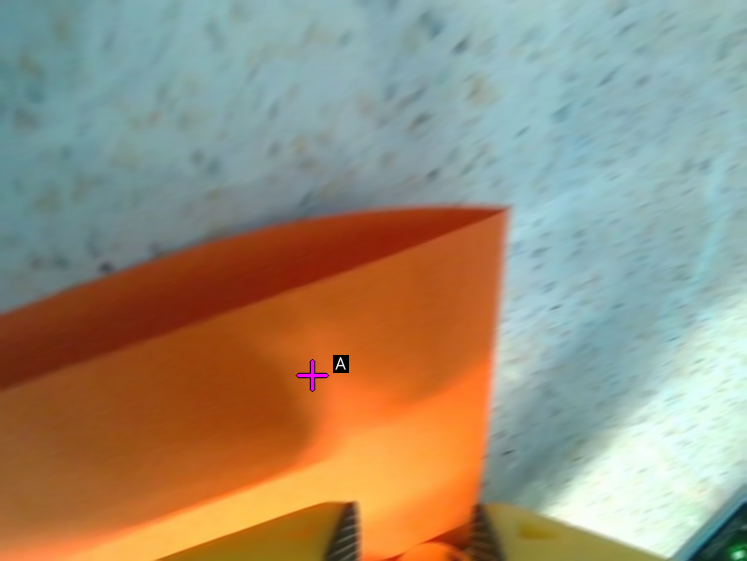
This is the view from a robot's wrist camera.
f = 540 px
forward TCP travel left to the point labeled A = 0.6 inches
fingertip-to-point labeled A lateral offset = left: 0.7 inches
